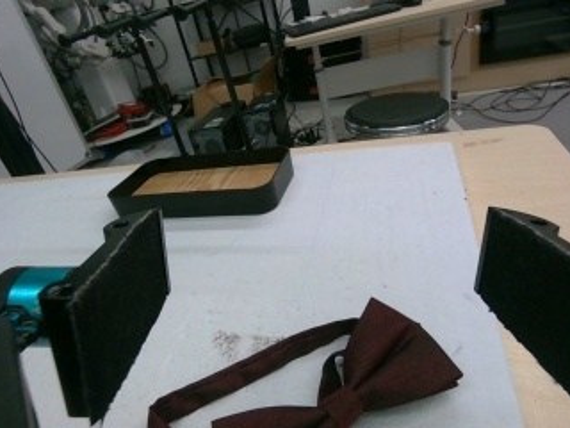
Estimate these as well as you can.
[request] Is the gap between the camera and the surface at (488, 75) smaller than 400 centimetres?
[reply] yep
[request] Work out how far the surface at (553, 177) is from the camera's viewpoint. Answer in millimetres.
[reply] Maybe 364 millimetres.
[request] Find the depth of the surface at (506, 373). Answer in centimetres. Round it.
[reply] It's 20 centimetres away.
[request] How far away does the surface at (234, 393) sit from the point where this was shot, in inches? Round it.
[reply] Approximately 9 inches.
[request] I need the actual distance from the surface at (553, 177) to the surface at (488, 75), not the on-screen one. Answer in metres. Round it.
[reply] Looks like 2.38 metres.
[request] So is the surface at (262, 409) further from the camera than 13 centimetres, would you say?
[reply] yep
